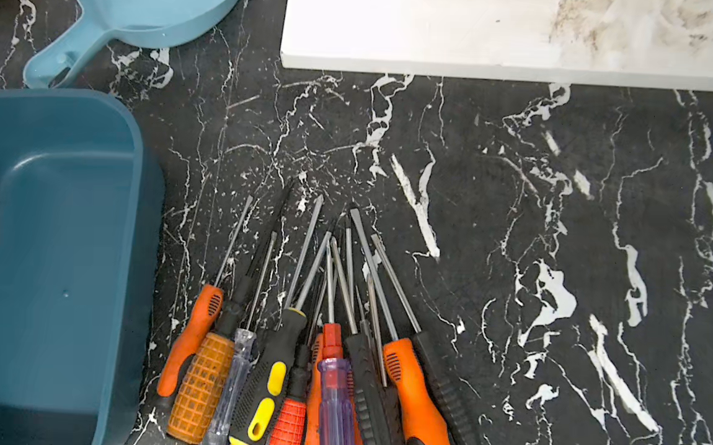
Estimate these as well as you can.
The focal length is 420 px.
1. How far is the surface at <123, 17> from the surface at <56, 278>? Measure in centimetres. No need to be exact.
About 21 cm
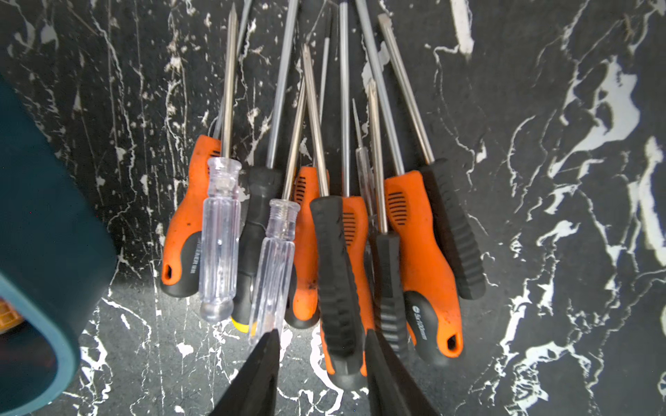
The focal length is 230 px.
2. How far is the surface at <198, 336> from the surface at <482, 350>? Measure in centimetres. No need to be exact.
About 19 cm
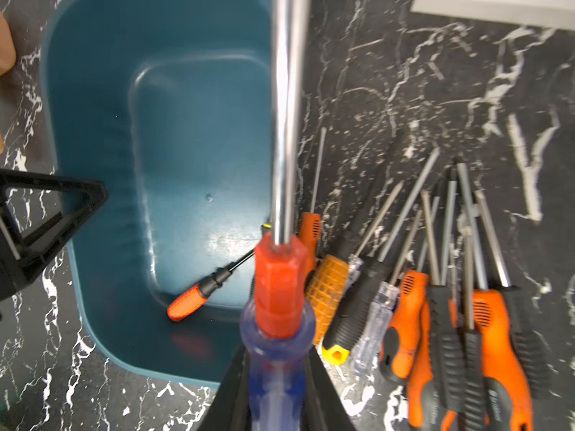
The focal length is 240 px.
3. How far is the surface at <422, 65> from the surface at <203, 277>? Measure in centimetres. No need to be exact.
About 27 cm
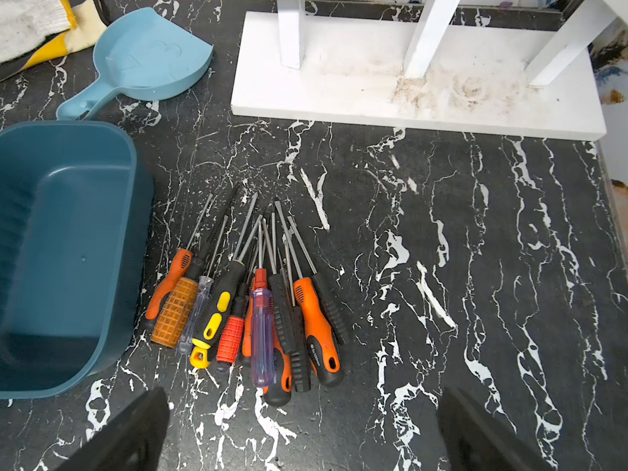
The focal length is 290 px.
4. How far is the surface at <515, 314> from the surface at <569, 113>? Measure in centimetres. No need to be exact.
About 25 cm
